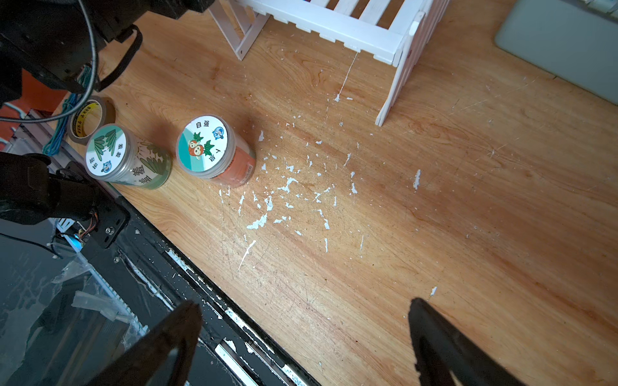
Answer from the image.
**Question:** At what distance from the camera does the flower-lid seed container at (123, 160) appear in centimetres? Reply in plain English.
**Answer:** The picture puts the flower-lid seed container at (123, 160) at a depth of 31.9 cm.

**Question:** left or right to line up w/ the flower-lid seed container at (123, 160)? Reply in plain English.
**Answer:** Measured against the claw, the flower-lid seed container at (123, 160) lies left.

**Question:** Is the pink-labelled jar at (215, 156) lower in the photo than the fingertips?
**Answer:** No.

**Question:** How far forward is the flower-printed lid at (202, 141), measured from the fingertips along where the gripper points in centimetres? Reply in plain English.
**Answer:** The axial distance from the jaws to the flower-printed lid at (202, 141) is 22.6 cm.

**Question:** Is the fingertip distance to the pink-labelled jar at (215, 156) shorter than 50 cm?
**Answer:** yes

